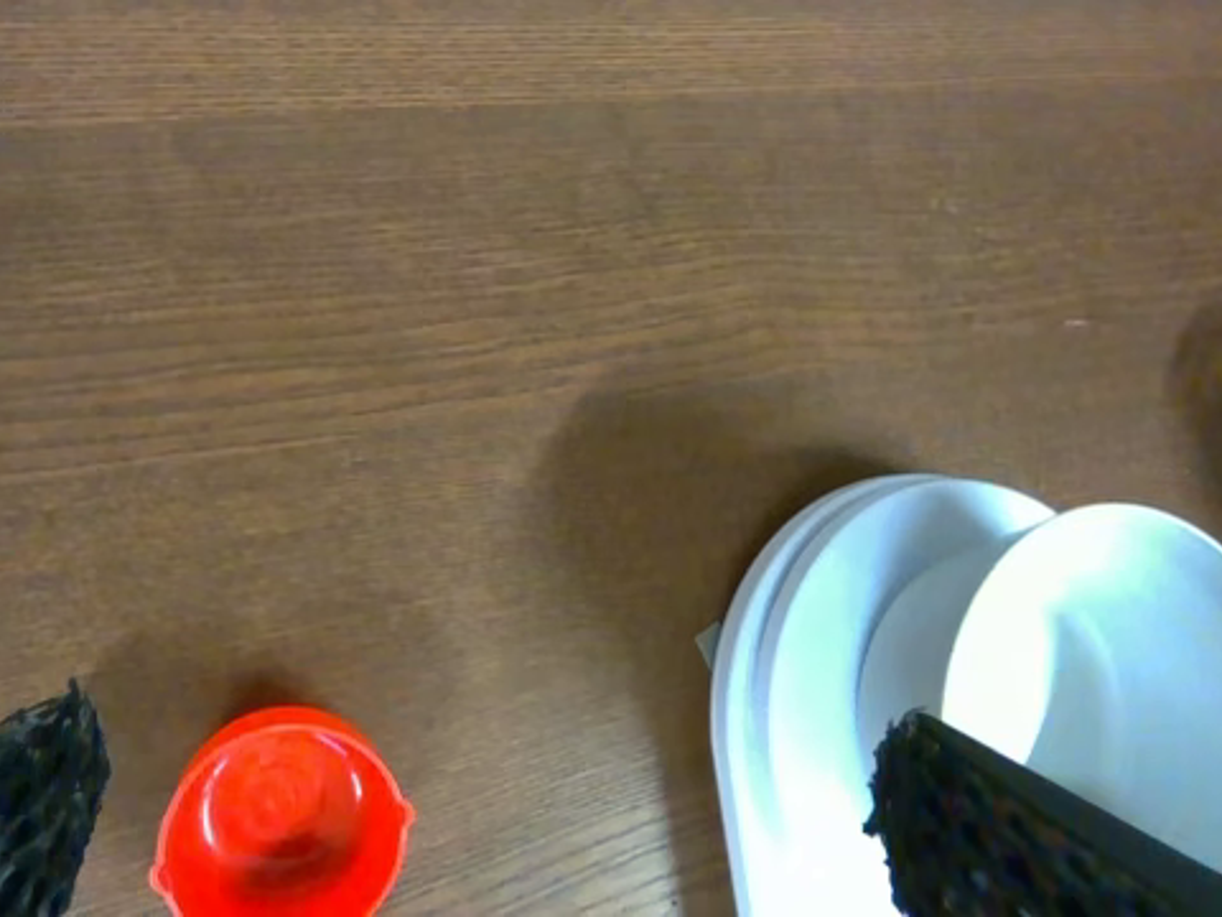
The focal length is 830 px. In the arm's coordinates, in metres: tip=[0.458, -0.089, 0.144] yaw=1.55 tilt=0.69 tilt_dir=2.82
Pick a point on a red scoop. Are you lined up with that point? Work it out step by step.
Red scoop: at (291, 813)
Spot straight below the gripper: (378, 674)
Error right in the image ≈ -0.023 m
Error up in the image ≈ -0.035 m
Image right, in the arm's axes = (cos(yaw), sin(yaw)) = (cos(1.55), sin(1.55)) = (0.021, 1.000)
Image up, in the arm's axes = (-sin(yaw), cos(yaw)) = (-1.000, 0.021)
Move = error right * image right + error up * image up = -0.023 * (0.021, 1.000) + (-0.035) * (-1.000, 0.021) = (0.035, -0.024) m
Goal = tip + move = (0.458, -0.089) + (0.035, -0.024) = (0.493, -0.113) m
Distance to move = sqrt(0.035^2 + (-0.024)^2) = 0.042 m
Lined up (within 0.02 m)? 0.042 >= 0.02, so no
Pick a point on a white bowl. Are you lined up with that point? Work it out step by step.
White bowl: at (1118, 607)
Spot straight below the gripper: (378, 674)
Error right in the image ≈ 0.211 m
Error up in the image ≈ 0.020 m
Image right, in the arm's axes = (cos(yaw), sin(yaw)) = (cos(1.55), sin(1.55)) = (0.021, 1.000)
Image up, in the arm's axes = (-sin(yaw), cos(yaw)) = (-1.000, 0.021)
Move = error right * image right + error up * image up = 0.211 * (0.021, 1.000) + 0.020 * (-1.000, 0.021) = (-0.016, 0.211) m
Goal = tip + move = (0.458, -0.089) + (-0.016, 0.211) = (0.442, 0.122) m
Distance to move = sqrt((-0.016)^2 + 0.211^2) = 0.212 m
Lined up (within 0.02 m)? 0.212 >= 0.02, so no
